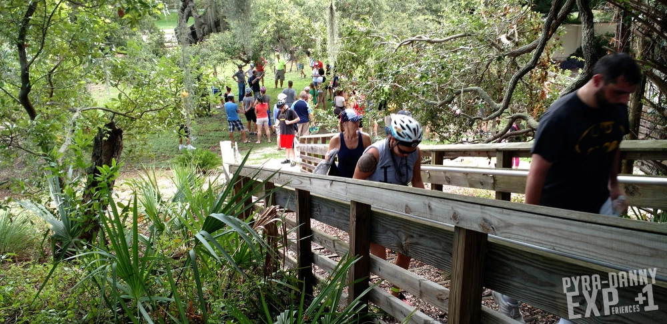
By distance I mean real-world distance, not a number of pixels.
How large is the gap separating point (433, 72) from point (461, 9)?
2160 mm

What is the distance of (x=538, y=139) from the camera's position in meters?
2.66

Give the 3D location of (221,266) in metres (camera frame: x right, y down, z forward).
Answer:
(-0.83, 0.78, 3.67)

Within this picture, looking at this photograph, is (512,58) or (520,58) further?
(520,58)

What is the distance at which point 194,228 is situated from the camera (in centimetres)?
302

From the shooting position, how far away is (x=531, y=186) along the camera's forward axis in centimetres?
265

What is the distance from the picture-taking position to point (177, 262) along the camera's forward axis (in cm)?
362

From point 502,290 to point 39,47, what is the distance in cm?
576

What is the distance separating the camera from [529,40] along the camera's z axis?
25.5 feet

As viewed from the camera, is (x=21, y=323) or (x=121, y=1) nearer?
(x=21, y=323)

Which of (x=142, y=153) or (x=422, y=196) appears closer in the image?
(x=422, y=196)

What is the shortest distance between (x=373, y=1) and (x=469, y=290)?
21.8 metres

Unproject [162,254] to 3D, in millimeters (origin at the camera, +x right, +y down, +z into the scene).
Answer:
(-1106, 595, 3174)

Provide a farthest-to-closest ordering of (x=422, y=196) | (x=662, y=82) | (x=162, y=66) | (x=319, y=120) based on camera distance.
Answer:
(x=319, y=120), (x=162, y=66), (x=662, y=82), (x=422, y=196)

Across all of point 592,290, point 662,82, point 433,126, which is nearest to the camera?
point 592,290

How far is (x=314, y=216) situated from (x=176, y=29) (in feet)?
49.1

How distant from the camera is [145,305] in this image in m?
3.39

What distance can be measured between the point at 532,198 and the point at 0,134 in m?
5.24

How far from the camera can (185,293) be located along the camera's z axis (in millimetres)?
3447

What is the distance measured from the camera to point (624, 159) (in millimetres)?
4008

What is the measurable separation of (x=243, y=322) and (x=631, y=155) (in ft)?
10.9

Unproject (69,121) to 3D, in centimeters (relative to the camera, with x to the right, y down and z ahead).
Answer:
(-290, -45, 540)

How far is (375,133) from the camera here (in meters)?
15.3
